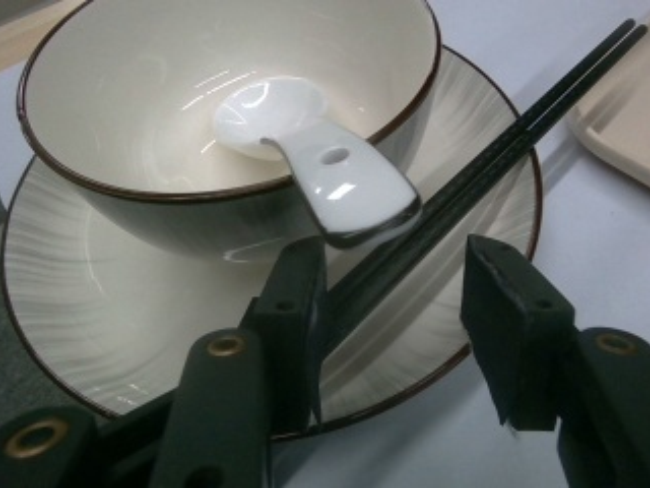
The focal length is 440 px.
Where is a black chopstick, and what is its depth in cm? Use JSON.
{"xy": [372, 279], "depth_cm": 10.1}
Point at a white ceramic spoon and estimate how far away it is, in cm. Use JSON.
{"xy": [360, 196], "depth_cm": 7.6}
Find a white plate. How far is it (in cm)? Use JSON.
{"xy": [114, 301], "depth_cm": 15.3}
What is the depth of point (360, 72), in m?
0.162
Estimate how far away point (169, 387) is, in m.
0.135
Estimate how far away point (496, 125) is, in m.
0.165
